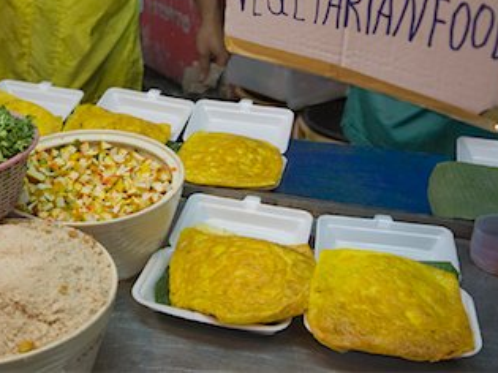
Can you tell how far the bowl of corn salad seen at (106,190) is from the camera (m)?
I'd estimate 1.33 m.
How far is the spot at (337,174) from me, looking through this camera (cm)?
Maybe 163 cm.
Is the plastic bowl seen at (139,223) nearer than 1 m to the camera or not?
No.
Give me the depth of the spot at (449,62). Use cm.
110 cm, roughly.
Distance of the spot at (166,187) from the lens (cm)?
The camera is 133 cm from the spot at (166,187).
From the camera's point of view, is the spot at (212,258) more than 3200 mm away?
No.
